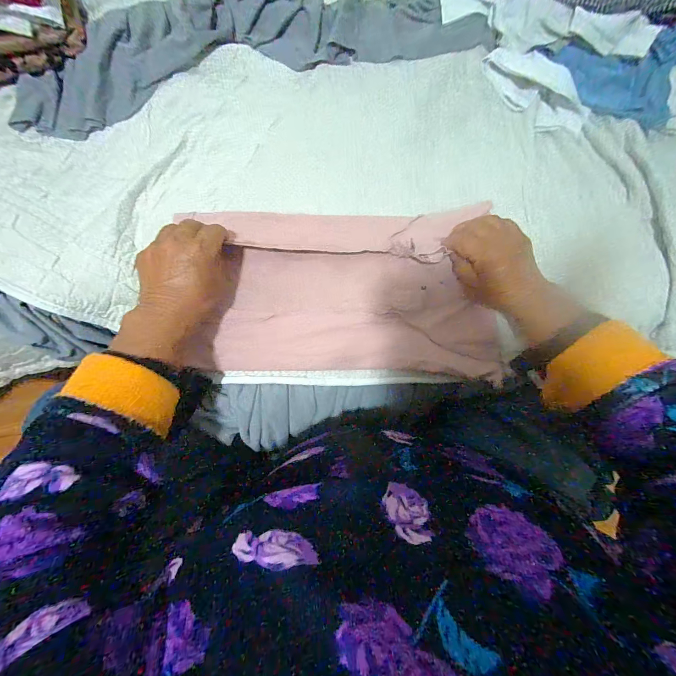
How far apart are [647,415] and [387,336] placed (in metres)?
0.232

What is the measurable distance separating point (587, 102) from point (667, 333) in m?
0.338

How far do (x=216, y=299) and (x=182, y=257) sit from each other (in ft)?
0.206

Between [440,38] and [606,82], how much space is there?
0.236m

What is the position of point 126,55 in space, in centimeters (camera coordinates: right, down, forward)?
(-27.4, -36.6, 42.5)

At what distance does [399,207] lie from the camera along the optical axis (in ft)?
1.418

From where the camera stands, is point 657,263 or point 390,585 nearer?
point 390,585

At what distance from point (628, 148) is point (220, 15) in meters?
0.583

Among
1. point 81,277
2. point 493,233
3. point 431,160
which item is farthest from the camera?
point 431,160

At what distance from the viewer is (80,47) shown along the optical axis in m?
0.429

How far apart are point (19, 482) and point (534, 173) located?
0.620 meters

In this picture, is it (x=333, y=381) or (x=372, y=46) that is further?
(x=372, y=46)

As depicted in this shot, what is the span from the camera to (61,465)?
21.4cm

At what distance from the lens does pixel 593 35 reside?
0.437m

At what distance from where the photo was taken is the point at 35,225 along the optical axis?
40.5 centimetres

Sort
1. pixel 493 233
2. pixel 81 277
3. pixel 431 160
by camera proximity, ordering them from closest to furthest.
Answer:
pixel 493 233 < pixel 81 277 < pixel 431 160

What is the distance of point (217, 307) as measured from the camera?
36.1cm

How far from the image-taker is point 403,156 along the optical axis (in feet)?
1.475

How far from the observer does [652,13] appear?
1.353 feet

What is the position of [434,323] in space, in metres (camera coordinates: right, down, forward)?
(0.114, -0.017, 0.389)

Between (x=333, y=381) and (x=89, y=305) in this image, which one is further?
(x=89, y=305)

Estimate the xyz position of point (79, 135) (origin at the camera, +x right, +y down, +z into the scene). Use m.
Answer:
(-0.343, -0.269, 0.435)

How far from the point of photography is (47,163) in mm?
425
